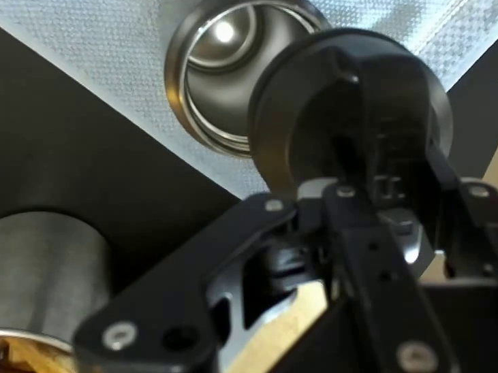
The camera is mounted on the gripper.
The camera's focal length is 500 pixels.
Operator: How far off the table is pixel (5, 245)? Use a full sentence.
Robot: Measured up from the table, pixel (5, 245) is at 1.9 inches.
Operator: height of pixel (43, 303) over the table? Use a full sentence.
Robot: Relative to the table, the height of pixel (43, 303) is 4.4 inches.
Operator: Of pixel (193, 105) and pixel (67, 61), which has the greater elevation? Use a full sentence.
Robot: The one that's higher is pixel (193, 105).
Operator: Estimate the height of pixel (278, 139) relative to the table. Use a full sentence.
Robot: Relative to the table, the height of pixel (278, 139) is 10.4 inches.
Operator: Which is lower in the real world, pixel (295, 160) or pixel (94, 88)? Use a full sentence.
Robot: Of pixel (295, 160) and pixel (94, 88), pixel (94, 88) is lower.
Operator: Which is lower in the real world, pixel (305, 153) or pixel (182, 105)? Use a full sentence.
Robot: The one that's lower is pixel (182, 105).
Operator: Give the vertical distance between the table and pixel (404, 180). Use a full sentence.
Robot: Relative to the table, the height of pixel (404, 180) is 11.7 inches.
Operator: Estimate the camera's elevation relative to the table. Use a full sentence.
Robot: The lens's height over the table is 16.6 inches.
